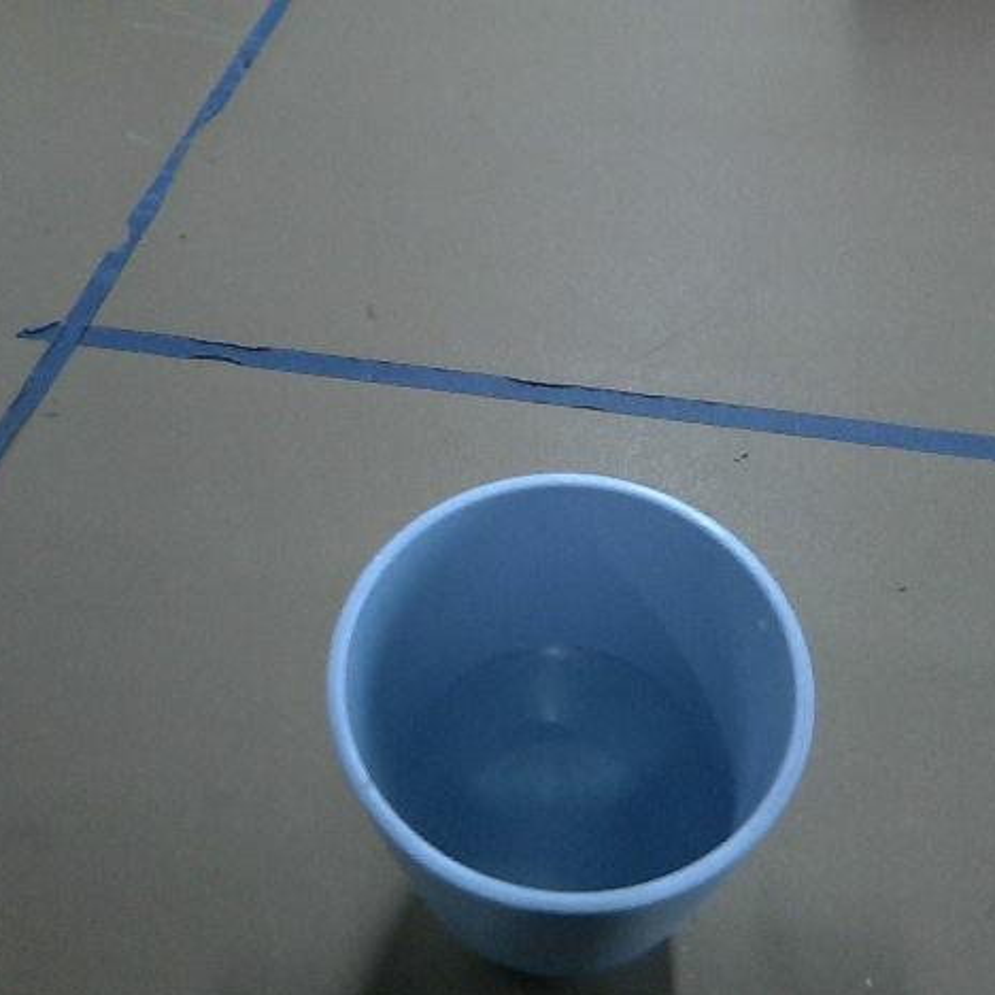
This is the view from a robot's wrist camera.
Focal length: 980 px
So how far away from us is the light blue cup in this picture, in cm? 22.4
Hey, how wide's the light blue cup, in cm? 7.7
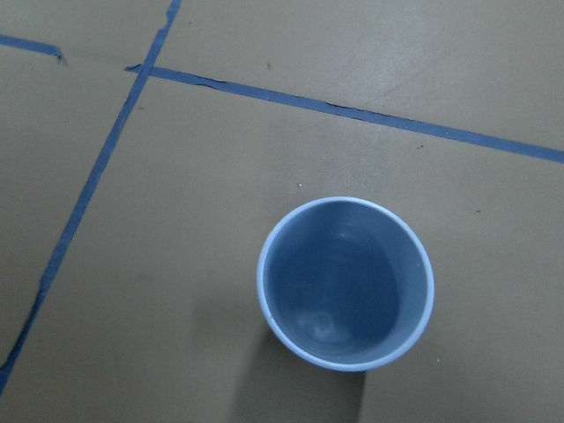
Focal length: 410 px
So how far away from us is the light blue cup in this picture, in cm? 27.1
